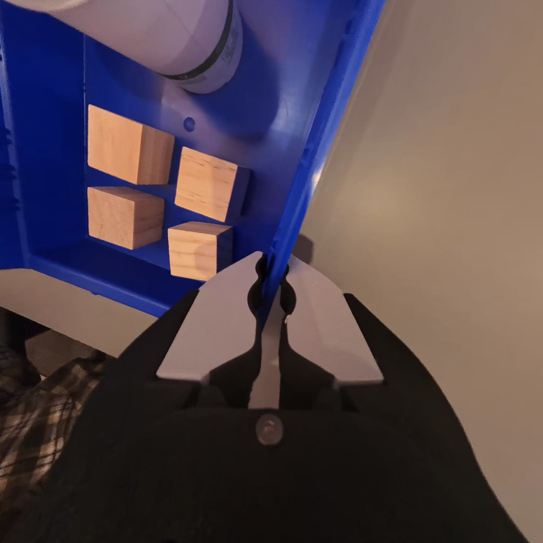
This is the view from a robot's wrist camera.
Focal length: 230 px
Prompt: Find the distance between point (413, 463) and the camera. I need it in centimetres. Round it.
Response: It's 4 centimetres away.

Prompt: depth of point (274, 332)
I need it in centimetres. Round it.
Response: That's 24 centimetres.

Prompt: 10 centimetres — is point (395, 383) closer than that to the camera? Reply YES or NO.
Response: YES

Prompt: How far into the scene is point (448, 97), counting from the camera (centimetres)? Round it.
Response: It's roughly 15 centimetres from the lens.

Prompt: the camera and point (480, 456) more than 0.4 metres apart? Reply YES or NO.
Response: NO

